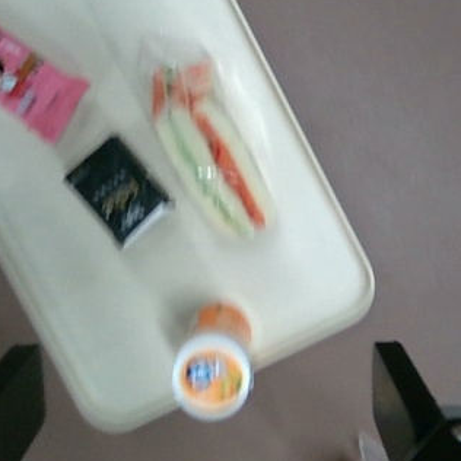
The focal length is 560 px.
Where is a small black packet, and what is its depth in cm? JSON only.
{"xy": [114, 183], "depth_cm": 43.4}
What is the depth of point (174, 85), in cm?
45.2
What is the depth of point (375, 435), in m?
0.470
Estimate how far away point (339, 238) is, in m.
0.458
